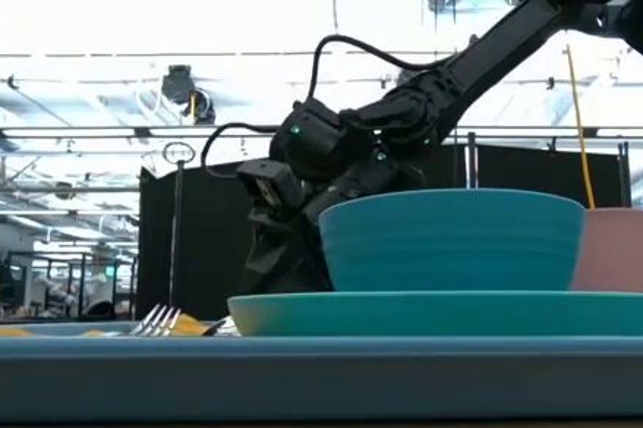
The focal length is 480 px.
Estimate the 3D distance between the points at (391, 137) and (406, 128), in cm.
1.6
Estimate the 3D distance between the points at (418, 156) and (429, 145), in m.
0.019
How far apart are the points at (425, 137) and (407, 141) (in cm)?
1.7
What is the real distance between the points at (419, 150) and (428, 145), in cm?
1.0
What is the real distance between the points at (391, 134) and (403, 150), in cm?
3.2
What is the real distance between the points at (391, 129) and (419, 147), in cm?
3.5
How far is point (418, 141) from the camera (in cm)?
45.1
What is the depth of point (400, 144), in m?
0.461
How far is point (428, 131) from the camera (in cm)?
44.2
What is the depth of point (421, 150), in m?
0.474
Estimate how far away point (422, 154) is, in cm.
48.7
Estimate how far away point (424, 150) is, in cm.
47.7
